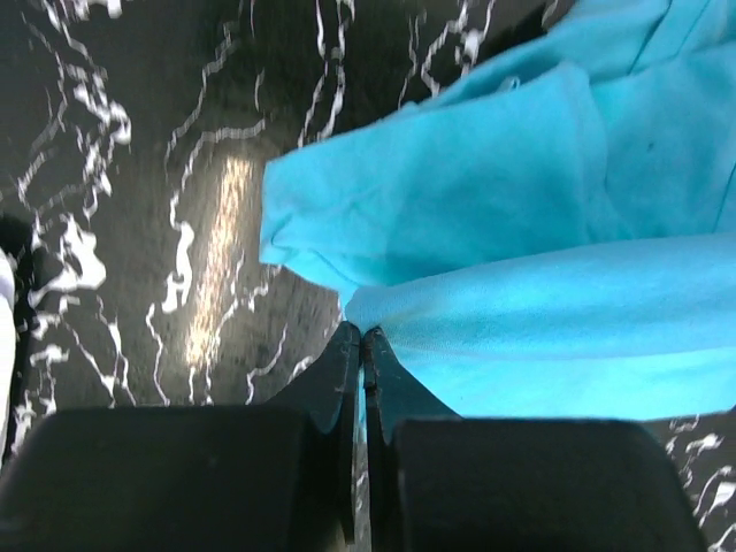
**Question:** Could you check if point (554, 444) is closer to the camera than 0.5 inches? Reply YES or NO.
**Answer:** NO

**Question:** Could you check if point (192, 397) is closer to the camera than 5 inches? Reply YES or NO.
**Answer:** NO

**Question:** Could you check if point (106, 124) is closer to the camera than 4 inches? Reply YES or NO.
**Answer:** NO

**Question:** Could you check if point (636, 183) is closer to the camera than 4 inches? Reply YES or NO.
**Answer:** NO

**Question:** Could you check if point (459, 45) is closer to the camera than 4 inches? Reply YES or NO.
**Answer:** NO

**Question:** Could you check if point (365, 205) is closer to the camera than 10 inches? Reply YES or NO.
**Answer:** YES

